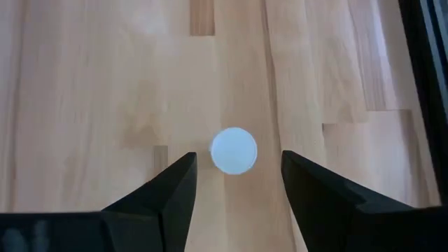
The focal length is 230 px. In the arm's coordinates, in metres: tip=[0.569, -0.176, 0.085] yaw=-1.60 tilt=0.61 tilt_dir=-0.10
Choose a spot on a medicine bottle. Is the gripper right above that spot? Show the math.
Medicine bottle: pixel (234, 150)
Going straight down, the gripper lands at: (240, 165)
Error right in the picture ≈ -0.003 m
Error up in the picture ≈ 0.009 m
Picture right, in the arm's axes = (cos(yaw), sin(yaw)) = (cos(-1.60), sin(-1.60)) = (-0.029, -1.000)
Picture up, in the arm's axes = (-sin(yaw), cos(yaw)) = (1.000, -0.029)
Move = error right × picture right + error up × picture up = -0.003 × (-0.029, -1.000) + 0.009 × (1.000, -0.029) = (0.009, 0.003) m
New position = tip + move = (0.569, -0.176) + (0.009, 0.003) = (0.578, -0.173) m
Distance to move = √(0.009² + 0.003²) = 0.009 m
Lined up (within 0.02 m)? 0.009 < 0.02, so yes
